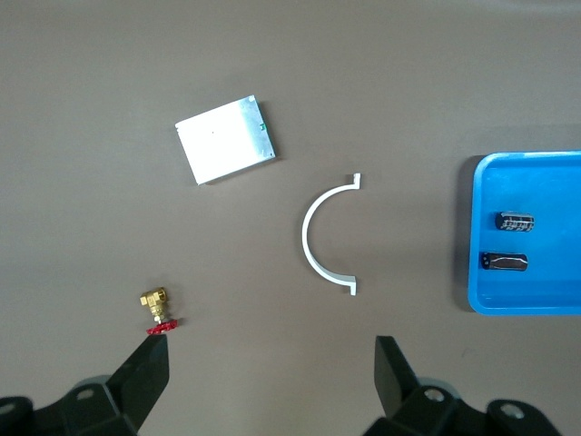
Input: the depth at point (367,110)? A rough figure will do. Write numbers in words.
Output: fifty-six centimetres
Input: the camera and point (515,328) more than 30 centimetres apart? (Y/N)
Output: Y
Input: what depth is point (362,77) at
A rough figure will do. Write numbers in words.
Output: fifty-six centimetres
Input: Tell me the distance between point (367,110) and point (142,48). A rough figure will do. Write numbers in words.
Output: thirty-seven centimetres
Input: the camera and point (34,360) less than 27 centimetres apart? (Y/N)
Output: N
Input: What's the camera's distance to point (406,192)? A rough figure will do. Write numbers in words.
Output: fifty-eight centimetres
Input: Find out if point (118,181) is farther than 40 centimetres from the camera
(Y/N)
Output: Y
